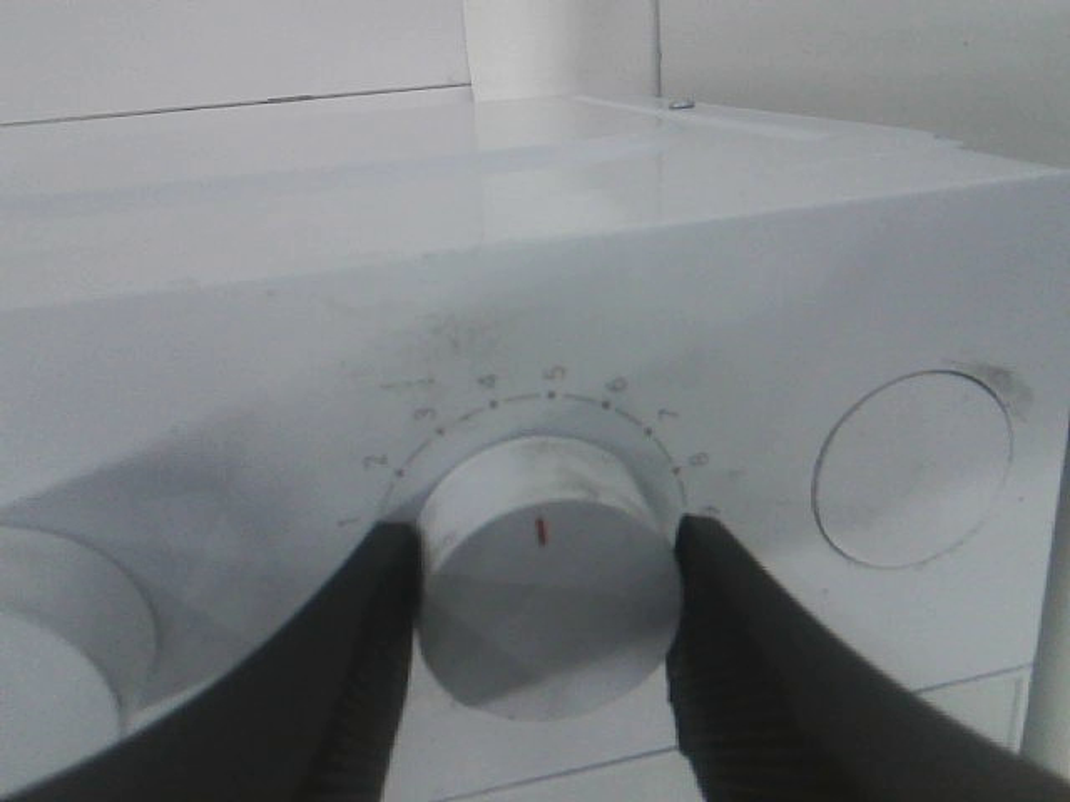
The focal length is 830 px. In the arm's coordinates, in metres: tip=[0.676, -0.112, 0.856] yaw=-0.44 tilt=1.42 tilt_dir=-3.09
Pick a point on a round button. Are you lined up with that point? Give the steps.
Round button: pixel (912, 470)
Going straight down, the gripper lands at: (536, 586)
Gap right in the picture ≈ -0.010 m (measured in the arm's xy plane; from this camera angle, the point appears right of the landing spot)
Gap up in the picture ≈ -0.002 m
Picture right, in the arm's axes = (cos(yaw), sin(yaw)) = (cos(-0.44), sin(-0.44)) = (0.905, -0.426)
Picture up, in the arm's axes = (-sin(yaw), cos(yaw)) = (0.426, 0.905)
Move = gap right × picture right + gap up × picture up = -0.010 × (0.905, -0.426) + (-0.002) × (0.426, 0.905) = (-0.010, 0.002) m
New position = tip + move = (0.676, -0.112) + (-0.010, 0.002) = (0.666, -0.110) m
Length of the move = √((-0.010)² + 0.002²) = 0.010 m
Lined up (within 0.02 m)? 0.010 < 0.02, so yes
